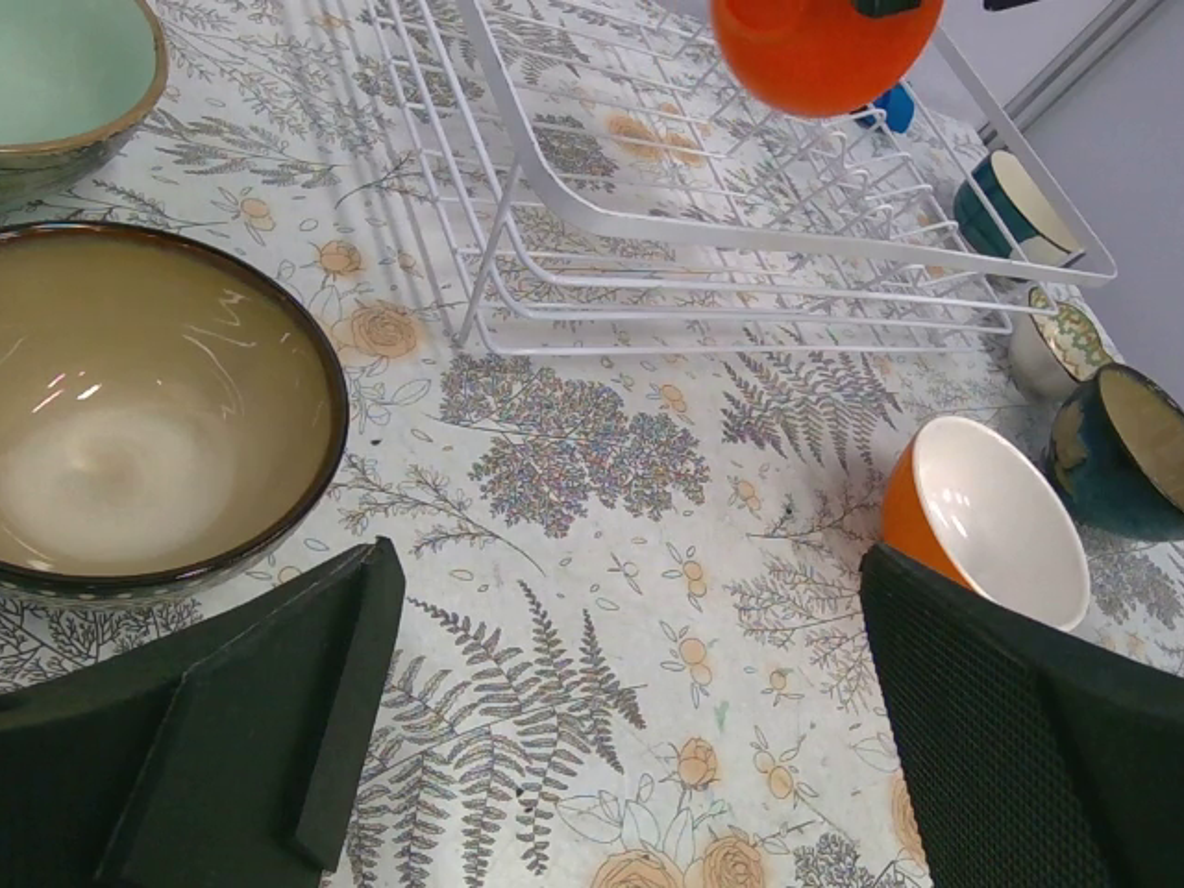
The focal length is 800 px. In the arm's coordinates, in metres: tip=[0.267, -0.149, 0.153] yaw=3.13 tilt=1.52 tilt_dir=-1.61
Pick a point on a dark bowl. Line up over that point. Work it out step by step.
Dark bowl: at (1136, 476)
Going straight down, the gripper lands at: (407, 748)
Gap right in the picture ≈ 0.388 m
Gap up in the picture ≈ 0.197 m
Picture right, in the arm's axes = (cos(yaw), sin(yaw)) = (cos(3.13), sin(3.13)) = (-1.000, 0.012)
Picture up, in the arm's axes = (-sin(yaw), cos(yaw)) = (-0.012, -1.000)
Move = gap right × picture right + gap up × picture up = 0.388 × (-1.000, 0.012) + 0.197 × (-0.012, -1.000) = (-0.390, -0.192) m
Goal = tip + move = (0.267, -0.149) + (-0.390, -0.192) = (-0.123, -0.341) m
Distance to move = √((-0.390)² + (-0.192)²) = 0.435 m
Lined up before moving (within 0.02 m)? 0.435 ≥ 0.02, so no
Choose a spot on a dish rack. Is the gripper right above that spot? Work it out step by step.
Dish rack: at (576, 148)
Going straight down, the gripper lands at: (407, 748)
Gap right in the picture ≈ 0.037 m
Gap up in the picture ≈ 0.346 m
Picture right, in the arm's axes = (cos(yaw), sin(yaw)) = (cos(3.13), sin(3.13)) = (-1.000, 0.012)
Picture up, in the arm's axes = (-sin(yaw), cos(yaw)) = (-0.012, -1.000)
Move = gap right × picture right + gap up × picture up = 0.037 × (-1.000, 0.012) + 0.346 × (-0.012, -1.000) = (-0.041, -0.346) m
Goal = tip + move = (0.267, -0.149) + (-0.041, -0.346) = (0.226, -0.495) m
Distance to move = √((-0.041)² + (-0.346)²) = 0.348 m
Lined up (within 0.02 m)? 0.348 ≥ 0.02, so no
